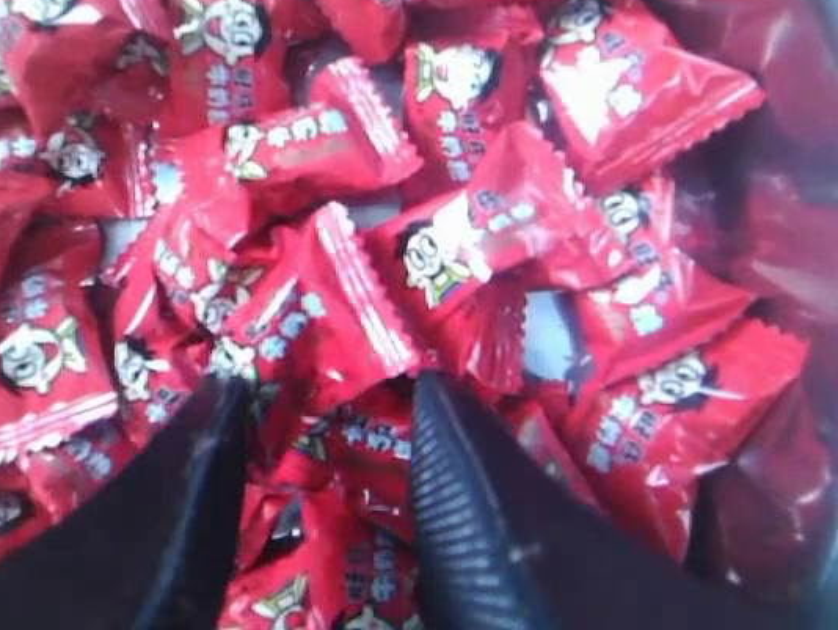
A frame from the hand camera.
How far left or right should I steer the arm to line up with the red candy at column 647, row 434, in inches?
right 2.0
